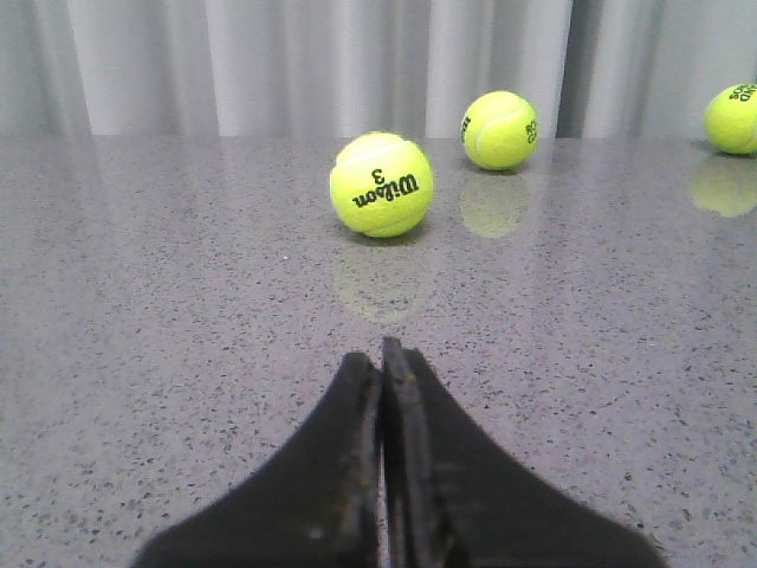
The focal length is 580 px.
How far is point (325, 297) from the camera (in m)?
0.32
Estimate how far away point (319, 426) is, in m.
0.09
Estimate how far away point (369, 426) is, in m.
0.09
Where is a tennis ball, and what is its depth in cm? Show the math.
Pixel: (382, 176)
Opposite edges: (382, 133), (382, 237)
Apparent size = 237 - 133 = 104 px
Real size ~ 6.7 cm
Depth = focal length * real size / apparent size = 580 * 6.7 / 104 = 37.4 cm
